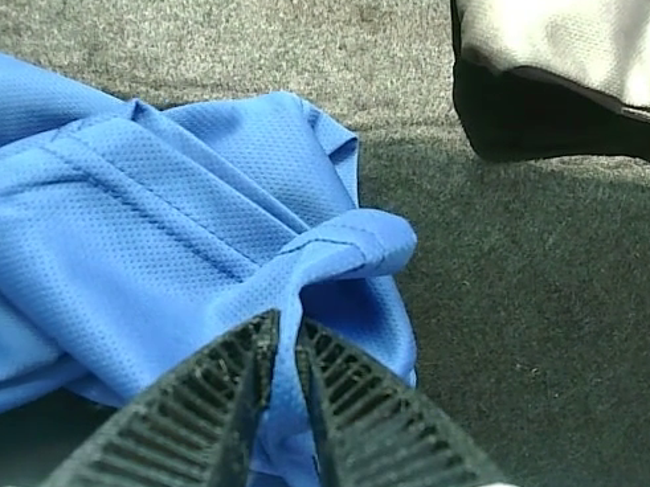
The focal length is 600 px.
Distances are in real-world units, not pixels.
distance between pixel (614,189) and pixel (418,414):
0.17 metres.
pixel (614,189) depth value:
0.23 metres.
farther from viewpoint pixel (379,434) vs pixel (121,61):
Pixel (121,61).
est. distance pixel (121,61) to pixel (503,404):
0.18 metres.
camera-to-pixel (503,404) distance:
0.22 metres.
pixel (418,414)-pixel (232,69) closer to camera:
Pixel (418,414).
